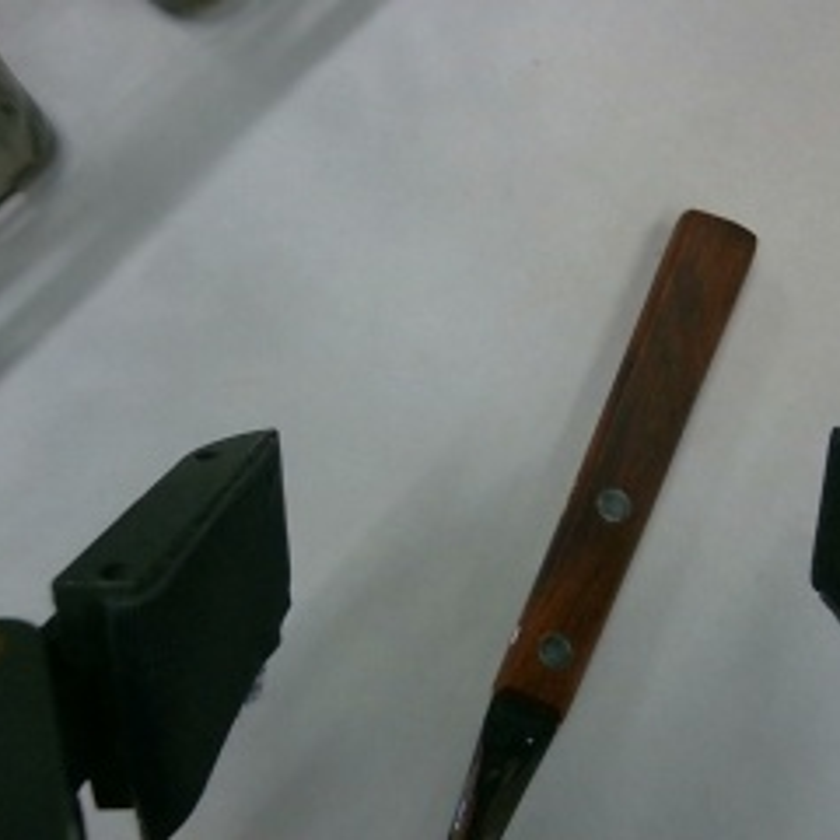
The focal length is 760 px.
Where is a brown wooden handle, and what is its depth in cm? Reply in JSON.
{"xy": [638, 428], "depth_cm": 13.6}
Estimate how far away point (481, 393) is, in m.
0.146
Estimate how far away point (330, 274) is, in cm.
14.9
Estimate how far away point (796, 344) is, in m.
0.152
